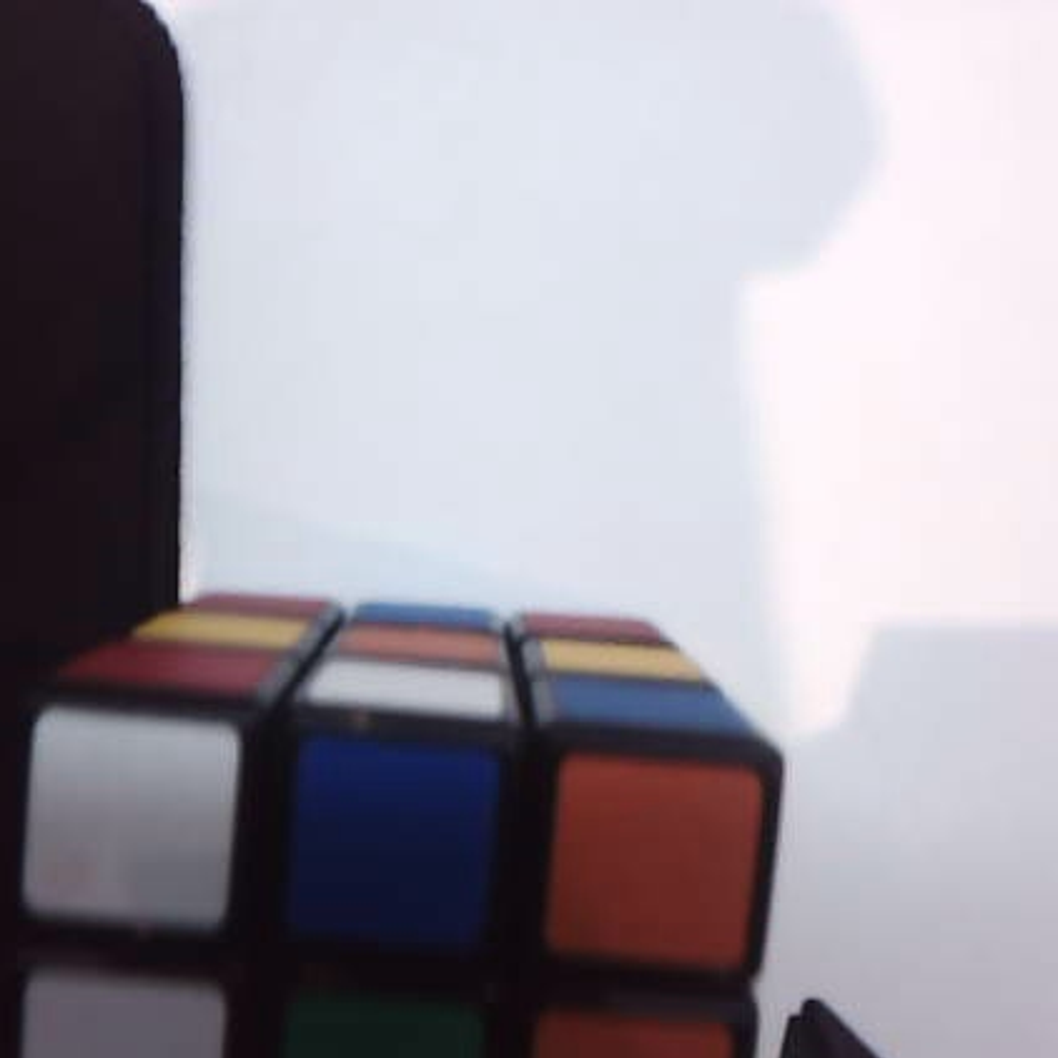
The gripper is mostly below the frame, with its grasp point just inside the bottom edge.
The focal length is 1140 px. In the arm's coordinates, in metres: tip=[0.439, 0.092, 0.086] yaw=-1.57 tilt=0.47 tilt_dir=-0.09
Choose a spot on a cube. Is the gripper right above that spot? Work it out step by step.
Cube: at (394, 903)
Spot straight below the gripper: (366, 1041)
Error right in the image ~ 0.003 m
Error up in the image ~ 0.015 m
Image right, in the arm's axes = (cos(yaw), sin(yaw)) = (cos(-1.57), sin(-1.57)) = (0.001, -1.000)
Image up, in the arm's axes = (-sin(yaw), cos(yaw)) = (1.000, 0.001)
Move = error right * image right + error up * image up = 0.003 * (0.001, -1.000) + 0.015 * (1.000, 0.001) = (0.015, -0.003) m
Target = tip + move = (0.439, 0.092) + (0.015, -0.003) = (0.454, 0.089) m
Length of the move = sqrt(0.015**2 + (-0.003)**2) = 0.015 m
Lined up (within 0.02 m)? 0.015 < 0.02, so yes
